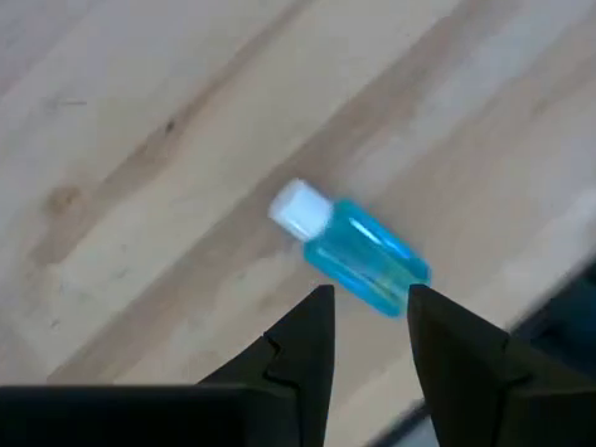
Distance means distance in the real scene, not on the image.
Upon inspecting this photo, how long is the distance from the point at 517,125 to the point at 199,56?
155 millimetres

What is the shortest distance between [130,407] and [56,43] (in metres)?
0.17

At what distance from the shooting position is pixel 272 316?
222 millimetres

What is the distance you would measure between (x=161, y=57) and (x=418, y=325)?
0.14 metres

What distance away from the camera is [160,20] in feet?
0.54

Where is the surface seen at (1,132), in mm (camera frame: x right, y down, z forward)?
(-117, -36, 171)

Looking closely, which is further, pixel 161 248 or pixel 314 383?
pixel 161 248

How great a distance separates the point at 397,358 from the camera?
0.25 metres

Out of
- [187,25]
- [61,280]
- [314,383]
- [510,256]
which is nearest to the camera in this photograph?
[314,383]

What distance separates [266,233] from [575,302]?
0.648 ft

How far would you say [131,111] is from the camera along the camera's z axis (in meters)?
0.17

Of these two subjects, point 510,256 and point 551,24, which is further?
point 510,256

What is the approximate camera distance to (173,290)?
20.8cm

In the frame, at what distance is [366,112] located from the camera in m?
0.19

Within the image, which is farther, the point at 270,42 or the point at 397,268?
the point at 397,268

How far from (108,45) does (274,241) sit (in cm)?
10.7

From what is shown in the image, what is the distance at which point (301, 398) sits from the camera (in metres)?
0.06

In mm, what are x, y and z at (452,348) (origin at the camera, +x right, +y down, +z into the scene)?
(29, 23, 74)

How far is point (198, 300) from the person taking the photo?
21.2 centimetres

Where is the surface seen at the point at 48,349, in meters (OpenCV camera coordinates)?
(-0.123, 0.062, 0.211)

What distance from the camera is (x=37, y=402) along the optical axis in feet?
0.12

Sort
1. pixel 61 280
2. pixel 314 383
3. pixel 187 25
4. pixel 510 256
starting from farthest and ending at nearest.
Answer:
pixel 510 256
pixel 61 280
pixel 187 25
pixel 314 383

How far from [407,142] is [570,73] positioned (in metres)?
0.09
